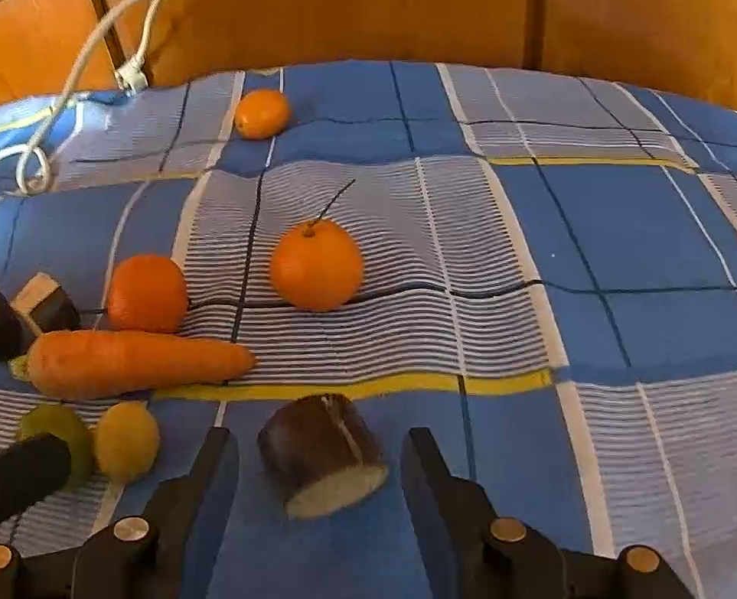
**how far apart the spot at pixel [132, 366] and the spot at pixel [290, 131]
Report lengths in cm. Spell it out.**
Twenty centimetres

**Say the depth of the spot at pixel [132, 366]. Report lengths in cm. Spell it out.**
Sixteen centimetres

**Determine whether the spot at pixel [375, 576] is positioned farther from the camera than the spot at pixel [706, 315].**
No

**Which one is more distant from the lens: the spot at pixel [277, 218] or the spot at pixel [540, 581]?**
The spot at pixel [277, 218]

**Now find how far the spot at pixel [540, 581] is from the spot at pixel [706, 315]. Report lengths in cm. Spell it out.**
Nineteen centimetres

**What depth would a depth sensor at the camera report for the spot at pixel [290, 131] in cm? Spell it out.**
Thirty centimetres

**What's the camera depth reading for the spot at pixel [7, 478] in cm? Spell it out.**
Nine centimetres

